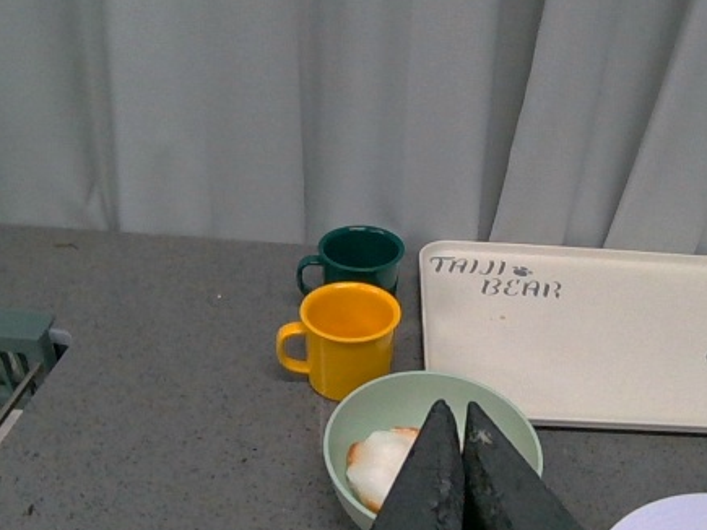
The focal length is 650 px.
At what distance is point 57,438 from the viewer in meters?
0.473

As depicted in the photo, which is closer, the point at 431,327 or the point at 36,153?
the point at 431,327

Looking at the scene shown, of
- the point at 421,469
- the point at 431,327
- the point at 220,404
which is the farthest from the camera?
the point at 431,327

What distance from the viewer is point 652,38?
604 mm

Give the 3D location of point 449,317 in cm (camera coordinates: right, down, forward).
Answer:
(9.1, 5.0, 61.1)

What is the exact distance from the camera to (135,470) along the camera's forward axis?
44.5 cm

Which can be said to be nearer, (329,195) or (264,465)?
(264,465)

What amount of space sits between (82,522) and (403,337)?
29.9 centimetres

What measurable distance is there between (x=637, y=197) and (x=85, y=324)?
56.0cm

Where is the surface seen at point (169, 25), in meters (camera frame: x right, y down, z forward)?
(-0.170, -0.222, 0.625)

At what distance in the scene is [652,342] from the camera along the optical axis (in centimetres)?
58.6

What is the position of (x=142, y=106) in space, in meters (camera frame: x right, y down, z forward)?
(-0.211, -0.158, 0.671)

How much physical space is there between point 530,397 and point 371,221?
0.285 metres

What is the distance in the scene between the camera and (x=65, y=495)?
427mm

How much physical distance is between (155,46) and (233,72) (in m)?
0.076

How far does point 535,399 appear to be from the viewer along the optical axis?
51.4cm

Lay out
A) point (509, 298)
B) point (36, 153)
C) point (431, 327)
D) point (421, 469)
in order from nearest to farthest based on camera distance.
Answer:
1. point (421, 469)
2. point (431, 327)
3. point (509, 298)
4. point (36, 153)

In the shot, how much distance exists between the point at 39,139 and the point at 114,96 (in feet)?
0.321

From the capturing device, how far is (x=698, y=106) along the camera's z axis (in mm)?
609

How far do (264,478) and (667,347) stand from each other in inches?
15.13

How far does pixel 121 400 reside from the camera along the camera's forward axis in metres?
0.509

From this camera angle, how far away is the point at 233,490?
431 millimetres
